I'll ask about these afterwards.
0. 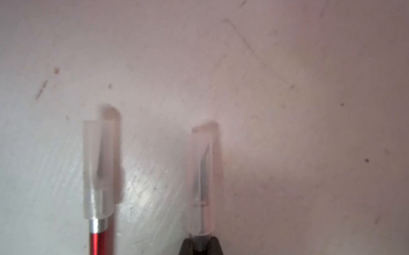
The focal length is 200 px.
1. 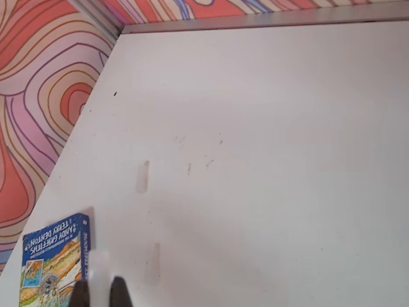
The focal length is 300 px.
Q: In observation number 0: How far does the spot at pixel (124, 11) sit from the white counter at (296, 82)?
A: ~8.0 centimeters
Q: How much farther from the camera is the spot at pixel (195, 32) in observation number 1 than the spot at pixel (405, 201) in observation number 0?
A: 43.1 centimeters
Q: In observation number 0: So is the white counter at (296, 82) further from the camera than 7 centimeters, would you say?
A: Yep
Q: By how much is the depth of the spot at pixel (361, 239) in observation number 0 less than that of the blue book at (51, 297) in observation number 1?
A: 32.2 centimeters
